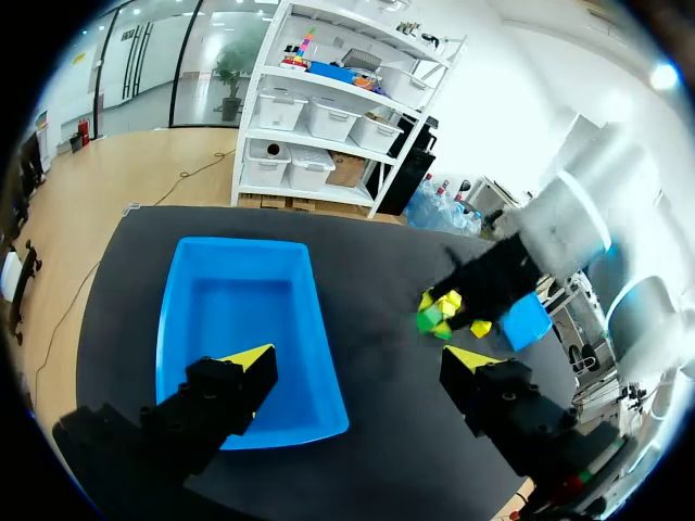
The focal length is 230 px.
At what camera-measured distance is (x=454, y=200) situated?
6.559 feet

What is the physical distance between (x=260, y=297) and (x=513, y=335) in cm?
53.2

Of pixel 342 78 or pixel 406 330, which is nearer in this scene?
pixel 406 330

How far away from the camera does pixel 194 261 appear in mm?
242

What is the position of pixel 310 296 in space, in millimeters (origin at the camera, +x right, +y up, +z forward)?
(-54, -35, 254)

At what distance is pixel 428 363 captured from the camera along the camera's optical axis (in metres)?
0.327

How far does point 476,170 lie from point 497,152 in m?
0.428

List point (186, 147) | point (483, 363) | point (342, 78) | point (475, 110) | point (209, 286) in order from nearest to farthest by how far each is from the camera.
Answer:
point (483, 363) < point (209, 286) < point (342, 78) < point (186, 147) < point (475, 110)

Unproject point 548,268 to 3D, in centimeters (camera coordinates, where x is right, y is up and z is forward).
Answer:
(20.1, -0.3, 17.9)

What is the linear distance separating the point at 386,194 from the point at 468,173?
139.9cm

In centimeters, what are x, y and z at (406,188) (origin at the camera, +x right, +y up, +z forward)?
(42.0, 67.0, 187.3)

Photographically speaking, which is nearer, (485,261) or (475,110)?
(485,261)

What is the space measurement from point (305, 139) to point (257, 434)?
141.9cm

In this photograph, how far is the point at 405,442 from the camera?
226 millimetres

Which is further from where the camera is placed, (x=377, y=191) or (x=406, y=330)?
(x=377, y=191)

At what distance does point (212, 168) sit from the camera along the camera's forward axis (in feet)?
5.032

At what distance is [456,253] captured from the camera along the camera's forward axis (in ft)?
1.992

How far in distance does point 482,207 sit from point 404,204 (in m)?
1.641

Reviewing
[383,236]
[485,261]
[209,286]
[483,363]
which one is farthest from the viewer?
[383,236]

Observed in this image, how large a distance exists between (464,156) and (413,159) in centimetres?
108.7

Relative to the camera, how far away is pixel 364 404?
24.8 centimetres

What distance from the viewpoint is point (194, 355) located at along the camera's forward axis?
0.201 meters

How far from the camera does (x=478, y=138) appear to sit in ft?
6.812
